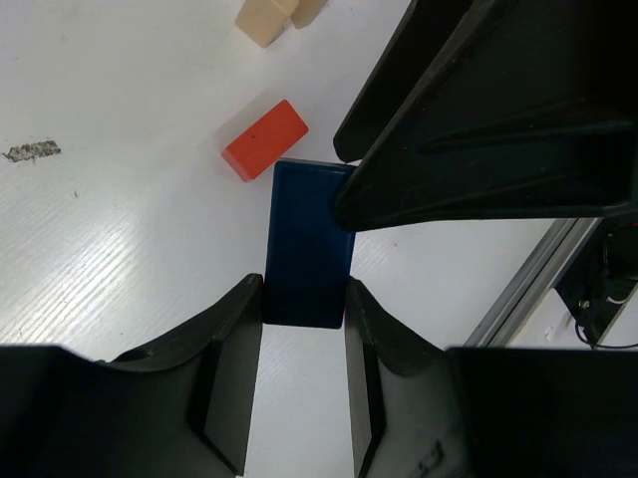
The segment joining the pale wood block at <262, 19> and the dark blue block at <309, 259> has a length of twenty-two centimetres.
A grasp on the dark blue block at <309, 259> requires a jaw opening of about three centimetres.
By my estimate, the pale wood block at <262, 19> is twenty-eight centimetres from the camera.
From the lens, the red block at <280, 128> is about twenty-nine centimetres away.
The estimated length of the dark blue block at <309, 259> is six centimetres.
